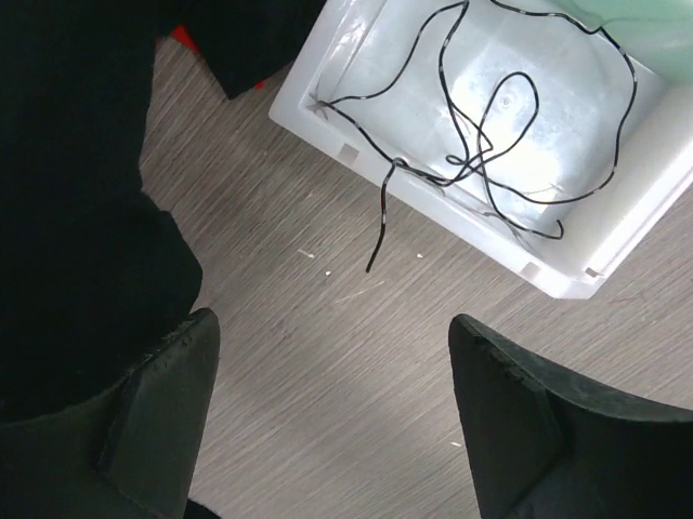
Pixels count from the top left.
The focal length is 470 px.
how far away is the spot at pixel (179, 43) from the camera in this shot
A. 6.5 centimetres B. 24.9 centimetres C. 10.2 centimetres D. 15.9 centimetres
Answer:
B
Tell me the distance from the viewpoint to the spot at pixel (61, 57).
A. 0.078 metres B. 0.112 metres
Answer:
B
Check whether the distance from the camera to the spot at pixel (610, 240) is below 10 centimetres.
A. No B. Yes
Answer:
A
